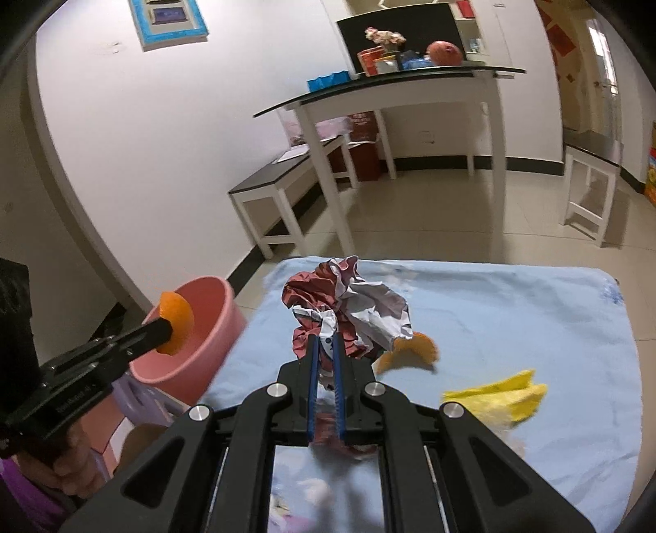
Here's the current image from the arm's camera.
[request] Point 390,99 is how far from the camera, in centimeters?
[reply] About 57.3 cm.
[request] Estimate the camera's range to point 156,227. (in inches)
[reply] The camera is 33.1 in from point 156,227.
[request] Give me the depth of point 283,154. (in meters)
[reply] Point 283,154 sits about 1.434 m away.
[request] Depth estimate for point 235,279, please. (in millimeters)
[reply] 1235 mm from the camera.
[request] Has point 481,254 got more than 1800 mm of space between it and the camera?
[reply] No
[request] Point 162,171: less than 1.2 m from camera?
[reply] Yes
